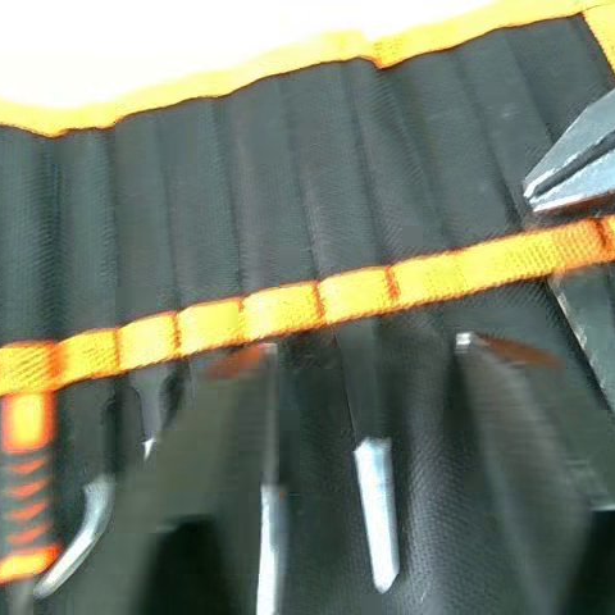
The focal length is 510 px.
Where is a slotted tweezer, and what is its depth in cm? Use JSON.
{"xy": [374, 514], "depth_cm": 9.7}
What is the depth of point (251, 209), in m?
0.117
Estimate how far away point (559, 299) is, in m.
0.105
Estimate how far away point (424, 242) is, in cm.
11.0
